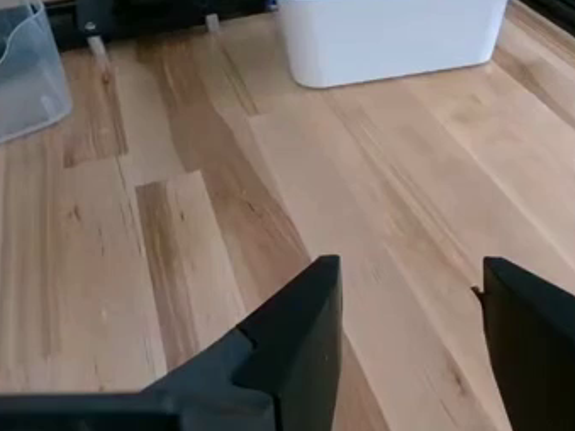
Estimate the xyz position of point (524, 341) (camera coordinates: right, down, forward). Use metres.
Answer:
(0.036, 0.019, 0.080)

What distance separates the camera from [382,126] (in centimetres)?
40.6

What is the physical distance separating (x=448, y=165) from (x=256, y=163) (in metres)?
0.133

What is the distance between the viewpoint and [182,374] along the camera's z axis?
6.6 cm

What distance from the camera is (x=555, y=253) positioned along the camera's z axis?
30.4 centimetres

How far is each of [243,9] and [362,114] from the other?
0.212m

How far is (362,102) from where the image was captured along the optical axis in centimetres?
43.0

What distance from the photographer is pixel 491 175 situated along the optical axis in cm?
35.6

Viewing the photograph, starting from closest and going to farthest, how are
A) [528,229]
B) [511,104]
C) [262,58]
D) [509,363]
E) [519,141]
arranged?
1. [509,363]
2. [528,229]
3. [519,141]
4. [511,104]
5. [262,58]

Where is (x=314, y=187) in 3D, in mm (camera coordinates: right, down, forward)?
(19, -19, 367)

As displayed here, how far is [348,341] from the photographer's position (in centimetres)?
28.2

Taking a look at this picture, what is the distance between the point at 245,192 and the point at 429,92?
0.583ft

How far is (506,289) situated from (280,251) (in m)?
0.247

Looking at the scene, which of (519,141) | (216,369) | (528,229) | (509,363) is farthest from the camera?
(519,141)

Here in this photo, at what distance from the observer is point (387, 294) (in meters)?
0.300

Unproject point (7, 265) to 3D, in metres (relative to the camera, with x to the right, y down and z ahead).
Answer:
(-0.160, 0.028, 0.347)

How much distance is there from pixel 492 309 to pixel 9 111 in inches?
16.42

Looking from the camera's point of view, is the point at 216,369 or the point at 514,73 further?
the point at 514,73

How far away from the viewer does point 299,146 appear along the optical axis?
399mm

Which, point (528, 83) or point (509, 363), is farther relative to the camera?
point (528, 83)

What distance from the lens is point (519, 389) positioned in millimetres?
82

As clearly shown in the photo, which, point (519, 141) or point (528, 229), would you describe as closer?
point (528, 229)

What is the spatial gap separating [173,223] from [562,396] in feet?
1.011
